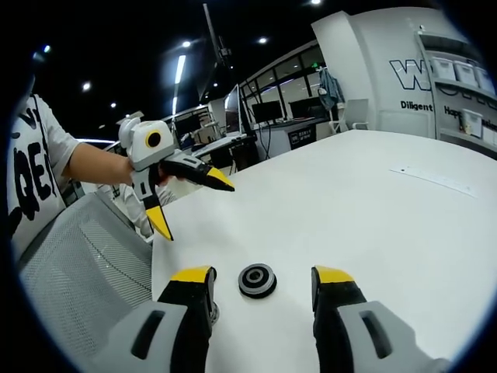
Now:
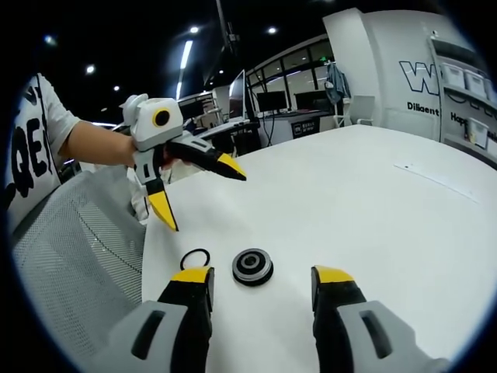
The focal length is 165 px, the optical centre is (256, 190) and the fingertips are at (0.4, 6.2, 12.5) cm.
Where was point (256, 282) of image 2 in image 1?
[261, 294]
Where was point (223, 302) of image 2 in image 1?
[230, 314]
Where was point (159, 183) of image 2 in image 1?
[155, 198]
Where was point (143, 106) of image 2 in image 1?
[136, 129]
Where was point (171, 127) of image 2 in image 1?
[163, 147]
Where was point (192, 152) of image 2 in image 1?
[184, 169]
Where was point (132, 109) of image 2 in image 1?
[126, 133]
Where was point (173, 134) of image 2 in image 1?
[165, 154]
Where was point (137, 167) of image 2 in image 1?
[134, 185]
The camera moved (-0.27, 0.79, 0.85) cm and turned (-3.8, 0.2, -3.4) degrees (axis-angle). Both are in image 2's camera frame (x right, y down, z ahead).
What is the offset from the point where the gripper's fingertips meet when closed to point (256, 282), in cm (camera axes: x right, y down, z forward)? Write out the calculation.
Match in image 1: (261, 294)
Lens distortion: too large to triangulate
Estimated depth ≈ 14.9 cm
Right of the camera ≈ 0.0 cm
Down from the camera ≈ 9.3 cm
Offset = (right, down, depth) - fingertips = (0.0, 9.3, 14.9) - (0.4, 6.2, 12.5) = (-0.4, 3.1, 2.4) cm
Between the fingers? no
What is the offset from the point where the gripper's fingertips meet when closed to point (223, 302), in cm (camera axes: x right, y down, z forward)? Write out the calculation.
Match in image 1: (230, 314)
Lens distortion: too large to triangulate
Estimated depth ≈ 13.9 cm
Right of the camera ≈ -3.4 cm
Down from the camera ≈ 11.6 cm
Offset = (right, down, depth) - fingertips = (-3.4, 11.6, 13.9) - (0.4, 6.2, 12.5) = (-3.8, 5.4, 1.4) cm
Between the fingers? no
